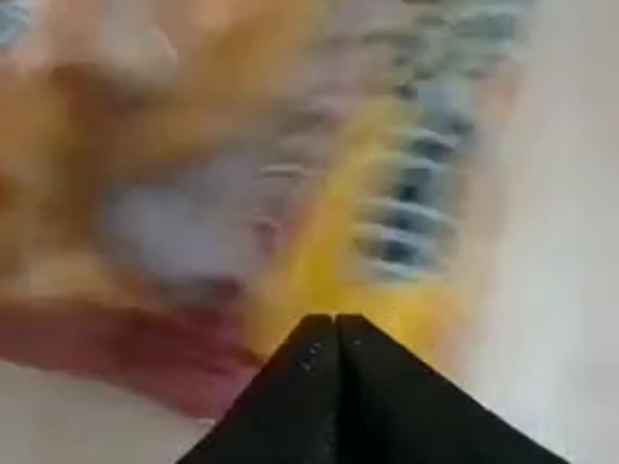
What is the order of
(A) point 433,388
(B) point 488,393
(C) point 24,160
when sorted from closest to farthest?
(A) point 433,388, (C) point 24,160, (B) point 488,393

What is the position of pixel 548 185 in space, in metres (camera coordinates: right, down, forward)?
(0.050, -0.010, 0.162)

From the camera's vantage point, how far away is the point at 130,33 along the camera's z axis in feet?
0.391

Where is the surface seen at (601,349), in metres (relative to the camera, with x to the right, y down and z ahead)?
(0.059, 0.024, 0.157)

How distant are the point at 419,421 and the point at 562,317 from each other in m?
0.090

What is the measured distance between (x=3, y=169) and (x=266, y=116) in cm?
4.3

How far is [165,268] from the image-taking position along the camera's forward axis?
0.119 meters

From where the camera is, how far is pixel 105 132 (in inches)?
4.60

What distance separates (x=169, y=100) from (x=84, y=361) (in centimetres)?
4.4

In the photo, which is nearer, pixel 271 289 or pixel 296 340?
pixel 296 340

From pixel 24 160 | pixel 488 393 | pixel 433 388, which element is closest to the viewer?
pixel 433 388

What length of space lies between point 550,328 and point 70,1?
10.9 centimetres

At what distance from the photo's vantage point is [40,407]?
0.359ft

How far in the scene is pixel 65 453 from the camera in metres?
0.109

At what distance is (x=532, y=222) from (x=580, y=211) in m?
0.014

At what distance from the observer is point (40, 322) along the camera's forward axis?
0.111m

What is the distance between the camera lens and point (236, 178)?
123 mm

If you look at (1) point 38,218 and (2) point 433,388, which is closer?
(2) point 433,388

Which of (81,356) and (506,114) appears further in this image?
(506,114)

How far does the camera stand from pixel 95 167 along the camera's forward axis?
0.382 ft

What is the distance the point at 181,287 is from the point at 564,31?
112 millimetres

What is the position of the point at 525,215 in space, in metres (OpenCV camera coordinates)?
(0.044, -0.003, 0.157)

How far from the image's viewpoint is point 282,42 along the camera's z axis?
0.414ft
